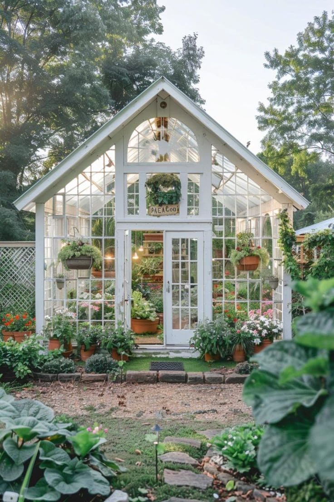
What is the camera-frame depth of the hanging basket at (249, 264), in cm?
748.4
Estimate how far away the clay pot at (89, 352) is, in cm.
739.1
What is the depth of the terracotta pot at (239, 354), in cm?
722.3
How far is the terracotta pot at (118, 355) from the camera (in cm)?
725.8
